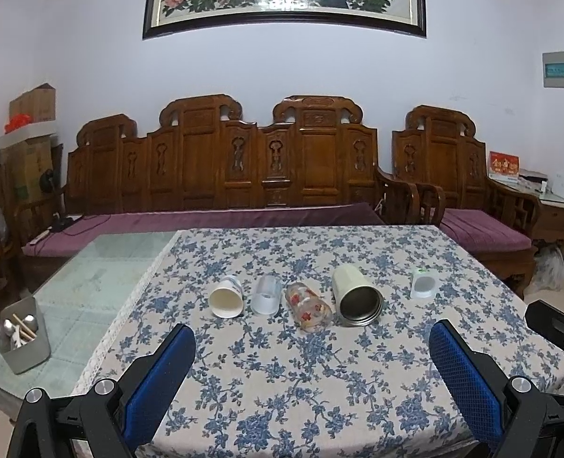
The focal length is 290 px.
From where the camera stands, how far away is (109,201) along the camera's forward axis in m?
1.678

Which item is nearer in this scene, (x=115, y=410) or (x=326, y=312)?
(x=115, y=410)

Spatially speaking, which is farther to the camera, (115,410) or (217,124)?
(217,124)

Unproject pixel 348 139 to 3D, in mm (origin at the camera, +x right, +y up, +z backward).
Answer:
(382, 528, -1615)

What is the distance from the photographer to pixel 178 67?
152.9cm

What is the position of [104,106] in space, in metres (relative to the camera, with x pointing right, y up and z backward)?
(-1.238, 0.842, -1.595)

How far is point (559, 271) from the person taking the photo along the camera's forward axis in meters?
1.265

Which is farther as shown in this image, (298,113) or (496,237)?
(298,113)

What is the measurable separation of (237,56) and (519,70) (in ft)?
6.638

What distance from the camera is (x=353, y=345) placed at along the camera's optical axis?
0.484 metres

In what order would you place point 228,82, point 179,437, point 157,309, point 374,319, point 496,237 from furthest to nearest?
point 228,82, point 496,237, point 157,309, point 374,319, point 179,437

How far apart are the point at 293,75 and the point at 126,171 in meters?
1.186

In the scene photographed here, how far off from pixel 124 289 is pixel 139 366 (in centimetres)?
70.5

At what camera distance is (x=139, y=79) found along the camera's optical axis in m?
1.547

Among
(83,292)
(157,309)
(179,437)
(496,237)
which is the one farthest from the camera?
(496,237)

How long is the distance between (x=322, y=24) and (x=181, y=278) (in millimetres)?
1618

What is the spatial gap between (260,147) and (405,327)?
4.445 ft

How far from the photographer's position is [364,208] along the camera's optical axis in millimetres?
1551

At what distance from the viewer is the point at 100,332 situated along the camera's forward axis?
512mm

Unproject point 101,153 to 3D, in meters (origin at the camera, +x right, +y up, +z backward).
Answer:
(-1.224, 0.512, -1.641)

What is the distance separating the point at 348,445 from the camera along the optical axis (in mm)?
298

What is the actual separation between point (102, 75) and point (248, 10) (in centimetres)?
106.6

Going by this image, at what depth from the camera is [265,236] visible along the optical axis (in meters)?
0.967
